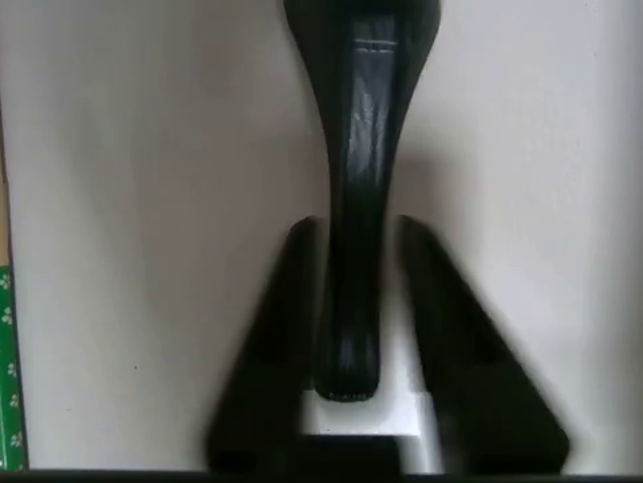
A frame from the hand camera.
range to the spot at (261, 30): 13.1 centimetres
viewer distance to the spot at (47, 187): 13.5 centimetres
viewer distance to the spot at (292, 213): 14.2 centimetres
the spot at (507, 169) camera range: 14.9 centimetres
